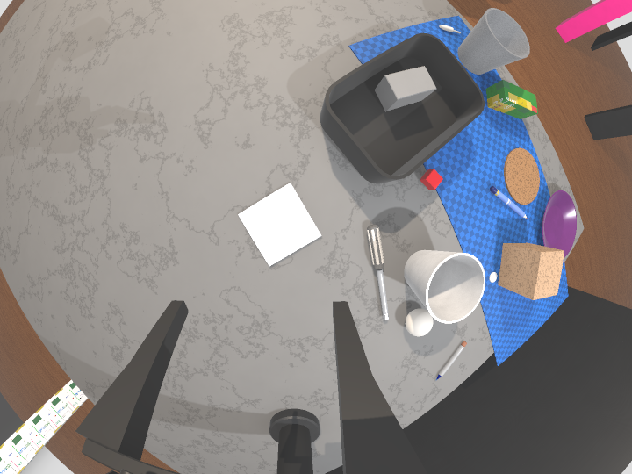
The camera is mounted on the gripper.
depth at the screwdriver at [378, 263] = 35.3 centimeters
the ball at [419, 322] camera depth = 34.6 centimeters
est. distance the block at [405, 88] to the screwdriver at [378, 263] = 23.6 centimeters
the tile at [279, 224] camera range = 35.1 centimeters
